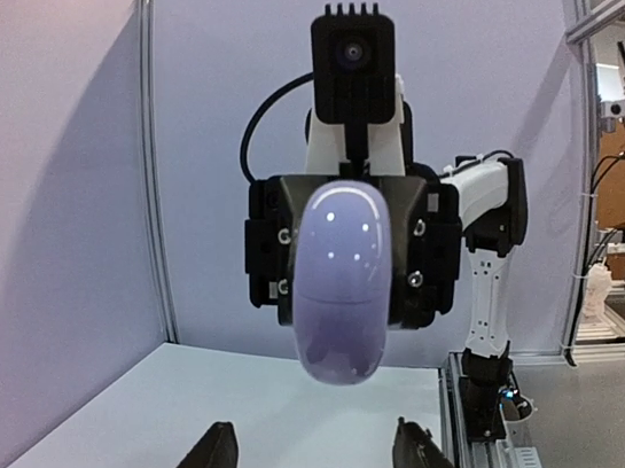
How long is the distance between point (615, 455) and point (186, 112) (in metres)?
1.144

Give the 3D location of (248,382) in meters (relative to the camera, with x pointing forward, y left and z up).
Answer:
(0.794, 0.139, -0.320)

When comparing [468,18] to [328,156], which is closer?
[328,156]

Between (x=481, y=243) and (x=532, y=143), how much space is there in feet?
1.209

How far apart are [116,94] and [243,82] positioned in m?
0.307

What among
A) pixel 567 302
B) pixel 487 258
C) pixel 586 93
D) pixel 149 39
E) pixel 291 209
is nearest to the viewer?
pixel 291 209

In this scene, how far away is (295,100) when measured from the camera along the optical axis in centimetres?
82.5

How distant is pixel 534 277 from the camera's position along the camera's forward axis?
2.549 ft

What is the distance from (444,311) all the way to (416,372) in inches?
27.26

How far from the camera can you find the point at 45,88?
59.1 centimetres

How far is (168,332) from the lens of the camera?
1.025 meters

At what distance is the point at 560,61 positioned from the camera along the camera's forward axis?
0.665 meters

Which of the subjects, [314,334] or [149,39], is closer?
[314,334]

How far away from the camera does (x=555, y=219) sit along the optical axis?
29.15 inches

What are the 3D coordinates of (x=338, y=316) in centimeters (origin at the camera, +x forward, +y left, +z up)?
(7.5, -0.5, -1.6)

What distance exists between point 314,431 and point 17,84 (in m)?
0.819

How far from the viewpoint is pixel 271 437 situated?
0.615 meters

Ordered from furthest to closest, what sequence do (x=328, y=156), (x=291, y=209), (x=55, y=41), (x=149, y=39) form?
(x=149, y=39) → (x=55, y=41) → (x=328, y=156) → (x=291, y=209)

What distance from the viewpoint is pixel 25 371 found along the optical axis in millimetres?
549

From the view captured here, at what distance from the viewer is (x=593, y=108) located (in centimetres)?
65.2

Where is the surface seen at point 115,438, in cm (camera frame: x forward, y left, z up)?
(58.1, 36.0, -37.1)

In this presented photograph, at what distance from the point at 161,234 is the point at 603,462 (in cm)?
109.2
